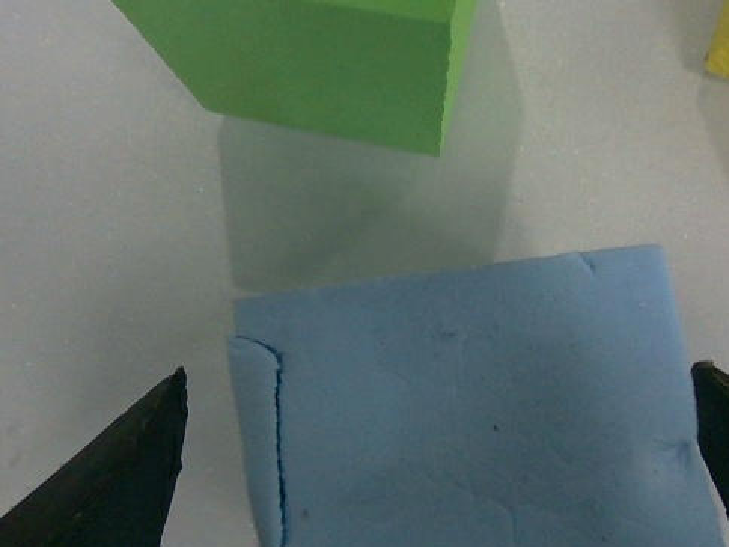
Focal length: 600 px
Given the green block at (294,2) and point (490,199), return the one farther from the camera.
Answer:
Point (490,199)
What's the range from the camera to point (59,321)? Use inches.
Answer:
Around 6.2 inches
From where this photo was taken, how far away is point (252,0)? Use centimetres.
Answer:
Around 9.3 centimetres
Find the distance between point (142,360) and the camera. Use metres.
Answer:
Around 0.153 metres
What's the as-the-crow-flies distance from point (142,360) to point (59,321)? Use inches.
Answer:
Around 1.0 inches
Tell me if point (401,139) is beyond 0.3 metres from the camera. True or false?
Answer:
False
